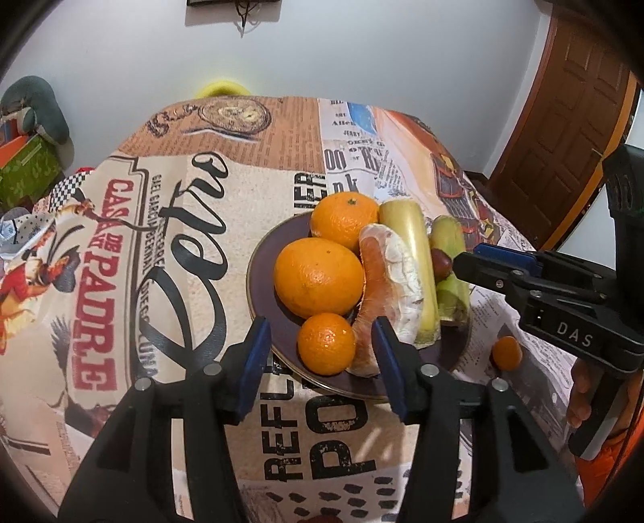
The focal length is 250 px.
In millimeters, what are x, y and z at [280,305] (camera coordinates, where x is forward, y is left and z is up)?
(175, 30, -34)

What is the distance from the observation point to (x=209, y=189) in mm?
243

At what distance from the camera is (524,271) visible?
107 mm

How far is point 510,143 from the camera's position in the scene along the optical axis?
144.7cm

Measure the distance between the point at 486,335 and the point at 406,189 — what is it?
8.86 inches

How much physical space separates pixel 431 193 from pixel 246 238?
10.90 inches

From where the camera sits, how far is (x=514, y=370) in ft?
0.571

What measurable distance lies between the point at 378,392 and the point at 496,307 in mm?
180

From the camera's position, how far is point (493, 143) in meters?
1.578

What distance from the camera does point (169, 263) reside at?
17.9cm

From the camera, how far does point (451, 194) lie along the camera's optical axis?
0.352 m

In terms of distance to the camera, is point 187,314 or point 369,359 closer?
point 369,359

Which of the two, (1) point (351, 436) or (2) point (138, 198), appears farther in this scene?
(2) point (138, 198)

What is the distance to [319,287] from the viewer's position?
15.3 cm

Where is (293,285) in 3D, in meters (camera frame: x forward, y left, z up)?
(0.152, 0.018, -0.016)

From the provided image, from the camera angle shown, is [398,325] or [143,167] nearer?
[398,325]

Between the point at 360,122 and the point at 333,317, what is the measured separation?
0.417 m

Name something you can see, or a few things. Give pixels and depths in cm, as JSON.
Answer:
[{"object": "printed tablecloth", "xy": [169, 225], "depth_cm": 20.1}, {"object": "tiny orange fruit", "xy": [506, 353], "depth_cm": 16.8}, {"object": "plate", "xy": [262, 257], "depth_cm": 19.5}]
